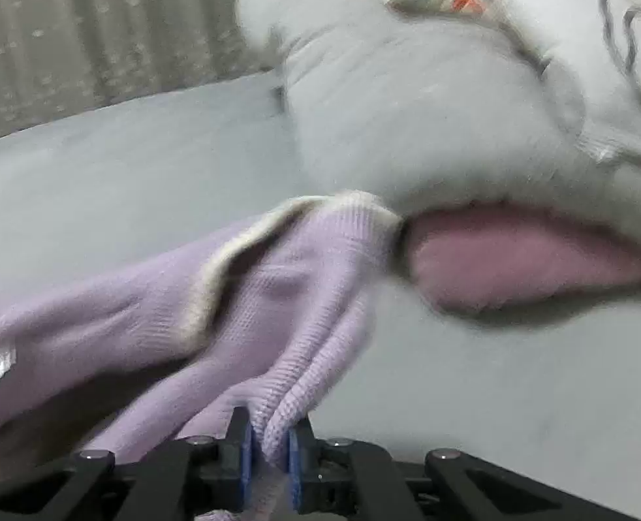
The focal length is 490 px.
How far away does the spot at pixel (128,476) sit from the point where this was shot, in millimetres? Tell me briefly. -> The camera is 78 mm from the spot at pixel (128,476).
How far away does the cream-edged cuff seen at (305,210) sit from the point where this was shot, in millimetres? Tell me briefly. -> The camera is 160 mm from the cream-edged cuff seen at (305,210).
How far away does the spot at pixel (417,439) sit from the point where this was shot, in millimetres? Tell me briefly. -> The camera is 309 mm from the spot at pixel (417,439).
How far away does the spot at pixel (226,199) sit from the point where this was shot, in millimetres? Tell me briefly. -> The camera is 630 mm from the spot at pixel (226,199).
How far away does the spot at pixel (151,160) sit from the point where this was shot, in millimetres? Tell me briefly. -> The camera is 796 mm from the spot at pixel (151,160).
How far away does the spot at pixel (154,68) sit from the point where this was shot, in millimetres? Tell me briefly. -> The camera is 1984 mm from the spot at pixel (154,68).
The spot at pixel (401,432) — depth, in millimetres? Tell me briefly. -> Roughly 315 mm from the viewpoint.
